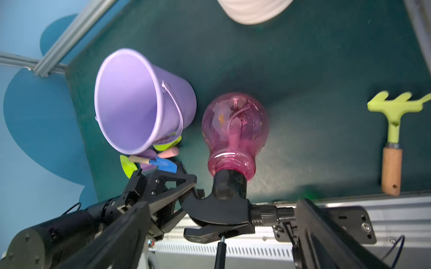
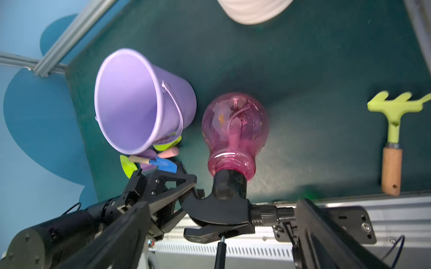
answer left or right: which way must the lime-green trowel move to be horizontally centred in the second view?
Left
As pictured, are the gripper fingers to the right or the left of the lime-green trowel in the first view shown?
Left
